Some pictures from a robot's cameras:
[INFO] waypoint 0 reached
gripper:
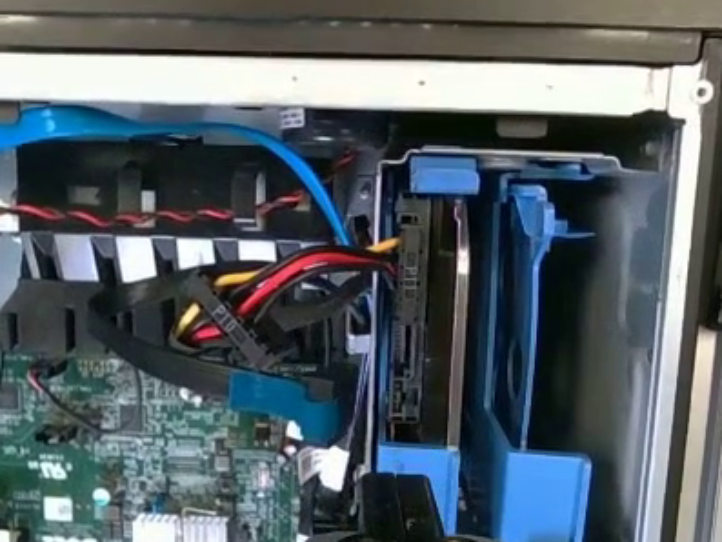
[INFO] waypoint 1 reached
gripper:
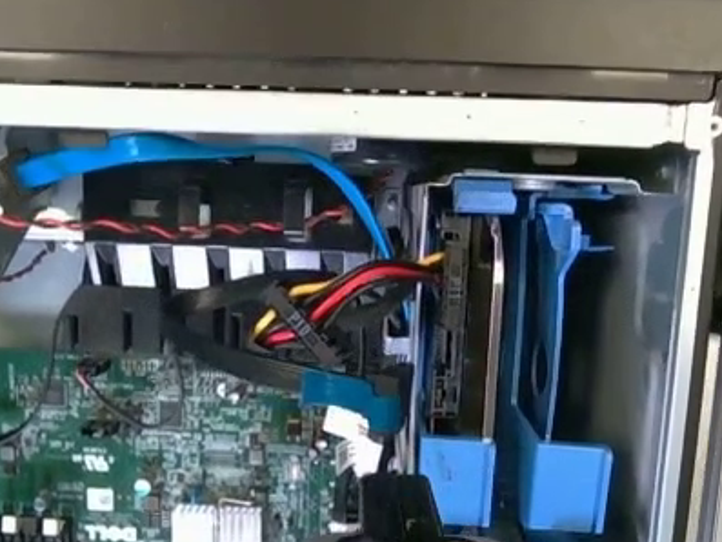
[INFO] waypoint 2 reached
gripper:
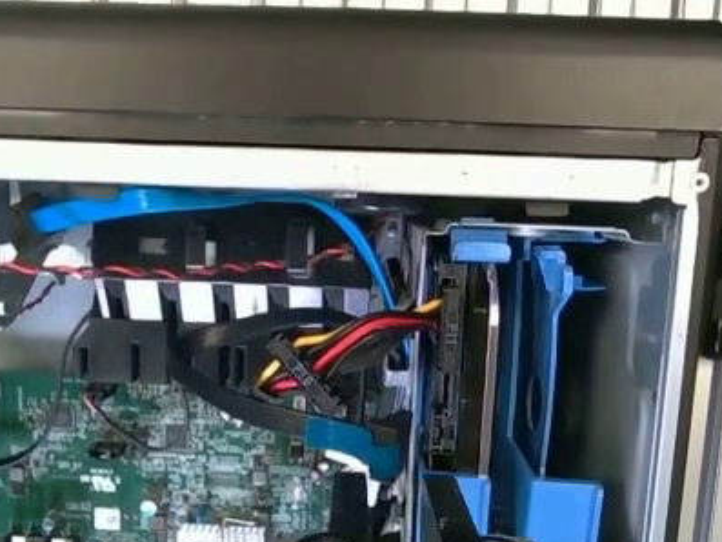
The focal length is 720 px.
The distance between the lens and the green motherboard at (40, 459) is 360 millimetres.
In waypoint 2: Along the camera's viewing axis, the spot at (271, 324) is 263 millimetres out.
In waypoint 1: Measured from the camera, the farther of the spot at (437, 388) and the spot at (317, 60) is the spot at (437, 388).
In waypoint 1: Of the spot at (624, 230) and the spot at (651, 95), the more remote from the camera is the spot at (624, 230).
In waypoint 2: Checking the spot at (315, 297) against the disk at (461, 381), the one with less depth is the disk at (461, 381).
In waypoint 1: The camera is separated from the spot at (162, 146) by 192 millimetres.
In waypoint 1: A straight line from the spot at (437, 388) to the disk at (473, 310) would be 25 millimetres long.
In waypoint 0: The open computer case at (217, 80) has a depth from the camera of 161 millimetres.
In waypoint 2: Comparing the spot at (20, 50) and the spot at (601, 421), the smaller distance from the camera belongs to the spot at (20, 50).
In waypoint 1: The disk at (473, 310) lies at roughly 207 millimetres from the camera.
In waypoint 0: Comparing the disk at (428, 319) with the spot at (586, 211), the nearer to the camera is the disk at (428, 319).
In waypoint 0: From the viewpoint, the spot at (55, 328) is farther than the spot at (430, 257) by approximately 62 millimetres.
